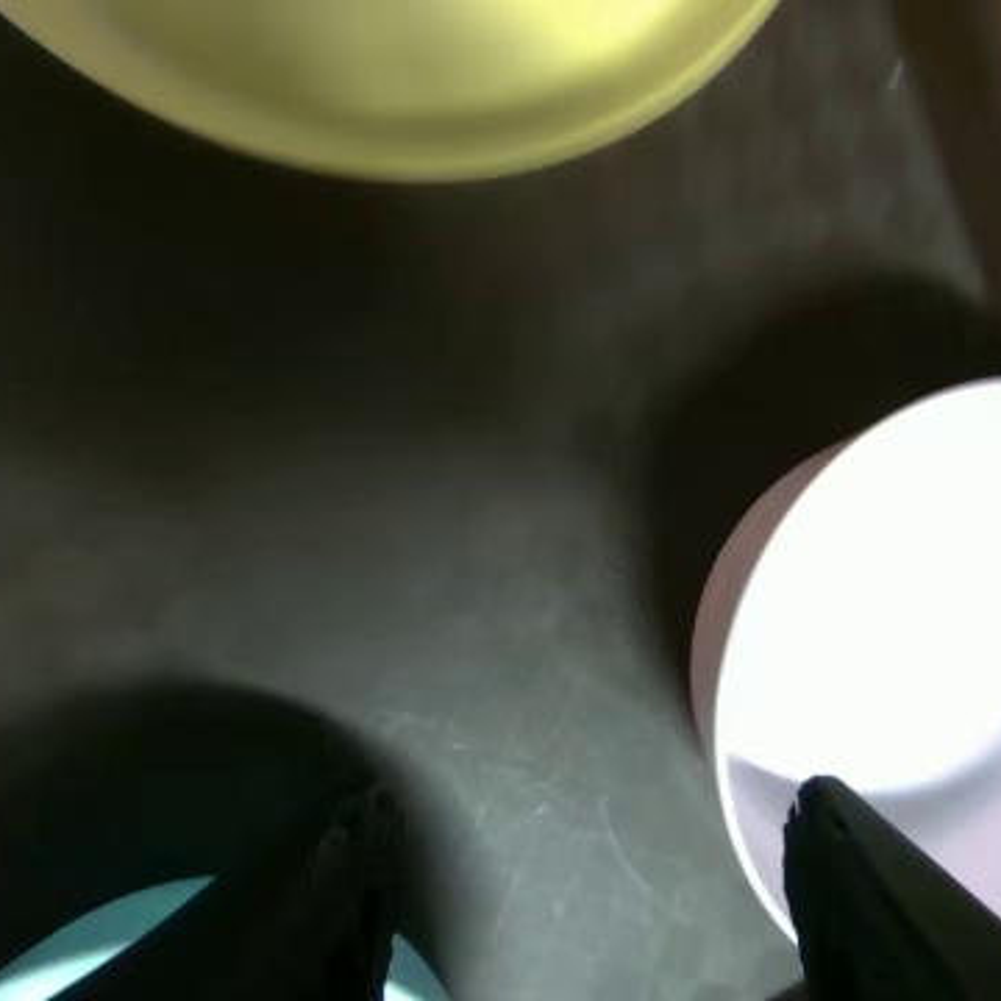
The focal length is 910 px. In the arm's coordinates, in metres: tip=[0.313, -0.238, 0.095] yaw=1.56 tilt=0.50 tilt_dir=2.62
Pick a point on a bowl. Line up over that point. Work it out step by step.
Bowl: pixel (985, 629)
Going straight down, the gripper lands at: (469, 648)
Error right in the picture ≈ 0.120 m
Error up in the picture ≈ 0.001 m
Picture right, in the arm's axes = (cos(yaw), sin(yaw)) = (cos(1.56), sin(1.56)) = (0.011, 1.000)
Picture up, in the arm's axes = (-sin(yaw), cos(yaw)) = (-1.000, 0.011)
Move = error right × picture right + error up × picture up = 0.120 × (0.011, 1.000) + 0.001 × (-1.000, 0.011) = (0.000, 0.120) m
Target = tip + move = (0.313, -0.238) + (0.000, 0.120) = (0.313, -0.118) m
Length of the move = √(0.000² + 0.120²) = 0.120 m
Lined up before moving (within 0.02 m)? 0.120 ≥ 0.02, so no
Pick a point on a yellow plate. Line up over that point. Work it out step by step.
Yellow plate: pixel (368, 87)
Going straight down, the gripper lands at: (469, 648)
Error right in the picture ≈ -0.021 m
Error up in the picture ≈ 0.112 m
Picture right, in the arm's axes = (cos(yaw), sin(yaw)) = (cos(1.56), sin(1.56)) = (0.011, 1.000)
Picture up, in the arm's axes = (-sin(yaw), cos(yaw)) = (-1.000, 0.011)
Move = error right × picture right + error up × picture up = -0.021 × (0.011, 1.000) + 0.112 × (-1.000, 0.011) = (-0.112, -0.020) m
Target = tip + move = (0.313, -0.238) + (-0.112, -0.020) = (0.201, -0.258) m
Length of the move = √((-0.112)² + (-0.020)²) = 0.114 m
Lined up before moving (within 0.02 m)? 0.114 ≥ 0.02, so no
